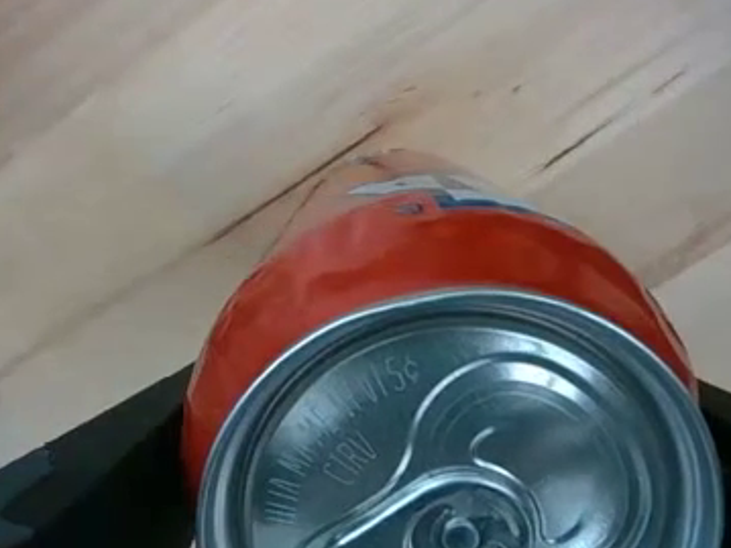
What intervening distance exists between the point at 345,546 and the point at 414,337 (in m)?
0.025

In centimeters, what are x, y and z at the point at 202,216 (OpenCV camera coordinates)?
(-4.6, -1.6, 18.9)

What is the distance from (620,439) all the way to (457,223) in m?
0.030

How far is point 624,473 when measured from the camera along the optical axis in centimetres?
7.2

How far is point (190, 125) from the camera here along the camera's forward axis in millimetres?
184

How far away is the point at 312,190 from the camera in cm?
18.8

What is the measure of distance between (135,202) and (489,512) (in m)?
0.148

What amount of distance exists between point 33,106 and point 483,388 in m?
0.164

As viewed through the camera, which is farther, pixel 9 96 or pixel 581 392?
pixel 9 96

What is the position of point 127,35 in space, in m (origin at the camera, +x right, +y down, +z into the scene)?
(-0.064, -0.064, 0.179)

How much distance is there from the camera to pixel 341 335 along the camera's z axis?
6.8 cm

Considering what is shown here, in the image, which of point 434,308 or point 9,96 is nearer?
point 434,308

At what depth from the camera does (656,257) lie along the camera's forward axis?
0.191 meters

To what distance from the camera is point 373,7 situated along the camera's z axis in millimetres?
177

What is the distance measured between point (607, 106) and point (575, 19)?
25mm

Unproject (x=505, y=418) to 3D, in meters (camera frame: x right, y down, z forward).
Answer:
(0.015, 0.016, 0.071)

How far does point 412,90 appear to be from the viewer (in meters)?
0.181

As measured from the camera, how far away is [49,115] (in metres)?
0.184

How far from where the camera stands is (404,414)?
71 millimetres

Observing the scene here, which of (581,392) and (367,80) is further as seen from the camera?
(367,80)

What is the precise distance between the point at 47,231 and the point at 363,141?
0.307 ft
